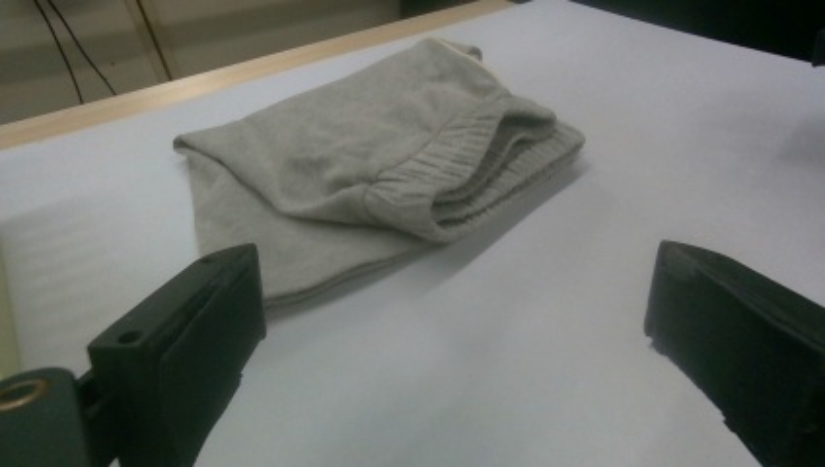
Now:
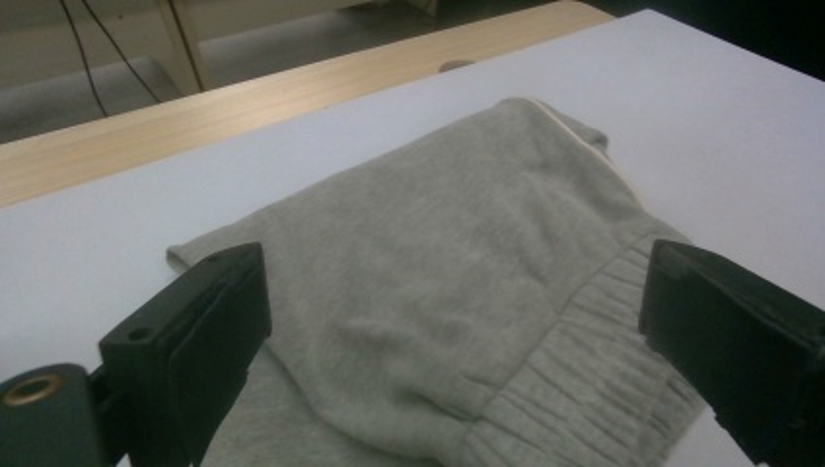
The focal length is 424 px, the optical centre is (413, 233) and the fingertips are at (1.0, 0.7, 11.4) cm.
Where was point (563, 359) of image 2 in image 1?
[433, 152]
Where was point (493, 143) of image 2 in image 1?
[405, 67]
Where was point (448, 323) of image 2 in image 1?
[364, 151]
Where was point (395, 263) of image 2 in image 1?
[332, 132]
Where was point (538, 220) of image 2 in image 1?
[431, 104]
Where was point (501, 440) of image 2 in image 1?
[388, 184]
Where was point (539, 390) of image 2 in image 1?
[416, 166]
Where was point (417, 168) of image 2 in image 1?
[351, 87]
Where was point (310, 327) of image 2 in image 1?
[273, 172]
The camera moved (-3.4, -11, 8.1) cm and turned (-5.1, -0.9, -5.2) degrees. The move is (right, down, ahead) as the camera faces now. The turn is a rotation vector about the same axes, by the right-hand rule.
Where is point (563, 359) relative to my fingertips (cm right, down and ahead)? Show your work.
Same point in image 1: (433, 152)
Lens distortion: small
Corrected for the turn = (433, 152) rotated by (5.1, 0.9, 5.2) degrees = (449, 115)
Parallax in y = 115 − 359 = -244 px
Pixels from centre = 115 − 233 = -118 px
Depth = (focal length × move down − pixels from centre × move ahead) ÷ parallax = (424 × (-11) − (-118) × 8.1) ÷ (-244) = (-4664 − (-955.8)) ÷ (-244) = -3708.2 ÷ (-244) = 15.2 cm
Right of the camera = (x − centre x) × depth ÷ focal length = (563 − 413) × 15.2 ÷ 424 = 5.4 cm
Down from the camera = (y − centre y) × depth ÷ focal length = (359 − 233) × 15.2 ÷ 424 = 4.5 cm
From the fingertips = (right, down, depth) − fingertips = (5.4, 4.5, 15.2) − (1.0, 0.7, 11.4) = (4.4, 3.8, 3.8) cm
Is that point where the fingertips would close? no
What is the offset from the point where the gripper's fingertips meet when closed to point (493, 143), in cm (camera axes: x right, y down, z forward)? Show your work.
Same point in image 1: (405, 67)
Lens distortion: small
Corrected for the turn = (405, 67) rotated by (5.1, 0.9, 5.2) degrees = (429, 22)
Parallax in y = 22 − 143 = -121 px
Pixels from centre = 22 − 233 = -211 px
Depth = (focal length × move down − pixels from centre × move ahead) ÷ parallax = (424 × (-11) − (-211) × 8.1) ÷ (-121) = (-4664 − (-1709.1)) ÷ (-121) = -2954.9 ÷ (-121) = 24.4 cm
Right of the camera = (x − centre x) × depth ÷ focal length = (493 − 413) × 24.4 ÷ 424 = 4.6 cm
Down from the camera = (y − centre y) × depth ÷ focal length = (143 − 233) × 24.4 ÷ 424 = -5.2 cm
From the fingertips = (right, down, depth) − fingertips = (4.6, -5.2, 24.4) − (1.0, 0.7, 11.4) = (3.6, -5.9, 13.0) cm
Is that point where the fingertips would close? no
